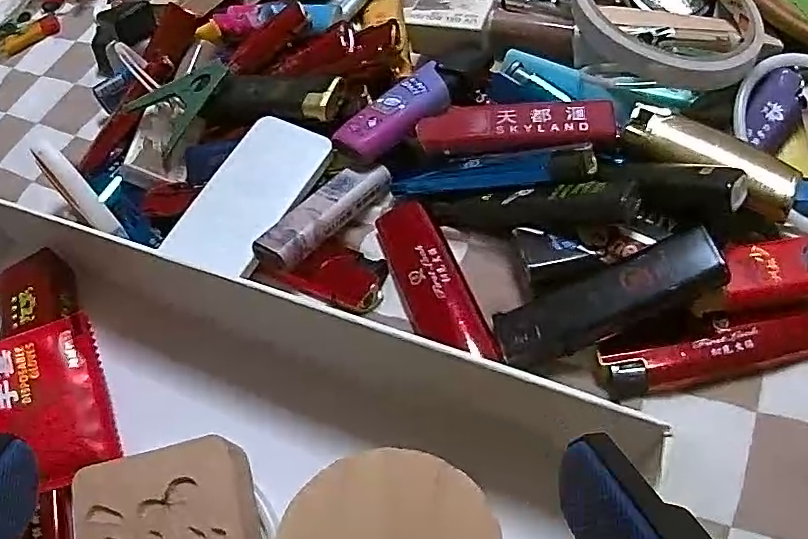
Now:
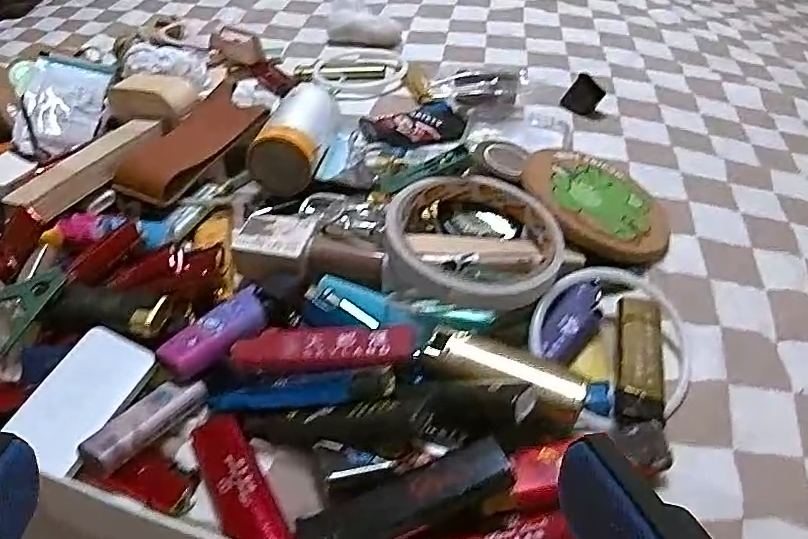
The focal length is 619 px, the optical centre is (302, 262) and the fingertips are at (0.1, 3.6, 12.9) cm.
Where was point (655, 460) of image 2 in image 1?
out of view
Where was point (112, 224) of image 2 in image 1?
[273, 11]
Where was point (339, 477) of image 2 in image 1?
[540, 267]
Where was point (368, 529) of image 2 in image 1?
[573, 326]
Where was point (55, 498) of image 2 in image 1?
[225, 302]
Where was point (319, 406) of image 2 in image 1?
[517, 187]
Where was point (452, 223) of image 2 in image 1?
out of view
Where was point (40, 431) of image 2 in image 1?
[214, 230]
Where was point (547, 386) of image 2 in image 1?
[756, 176]
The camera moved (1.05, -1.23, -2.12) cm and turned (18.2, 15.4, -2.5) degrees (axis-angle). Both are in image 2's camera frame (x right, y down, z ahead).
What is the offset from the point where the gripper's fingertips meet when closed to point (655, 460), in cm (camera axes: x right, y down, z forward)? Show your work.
Same point in image 1: out of view, so can't triangulate
Depth by eye ≈ 20.1 cm
Right of the camera ≈ 13.6 cm
Down from the camera ≈ 7.6 cm
Offset = (right, down, depth) − fingertips = (13.6, 7.6, 20.1) − (0.1, 3.6, 12.9) = (13.5, 4.0, 7.2) cm
Would closing now pinch that exact spot? no
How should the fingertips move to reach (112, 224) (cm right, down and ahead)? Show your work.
Same point in image 1: (273, 11)
Lens distortion: too large to triangulate
Depth by eye ≈ 34.4 cm
Right of the camera ≈ -10.9 cm
Down from the camera ≈ -2.2 cm
Offset = (right, down, depth) − fingertips = (-10.9, -2.2, 34.4) − (0.1, 3.6, 12.9) = (-11.0, -5.8, 21.5) cm
Would closing now pinch that exact spot? no
